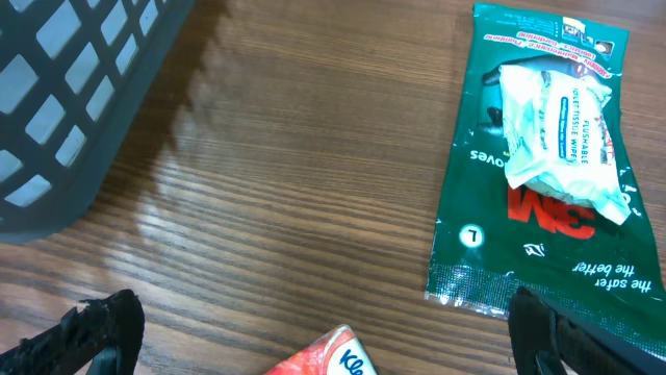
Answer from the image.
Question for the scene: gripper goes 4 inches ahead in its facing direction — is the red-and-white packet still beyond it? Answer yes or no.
no
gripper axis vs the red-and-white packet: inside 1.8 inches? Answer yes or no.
no
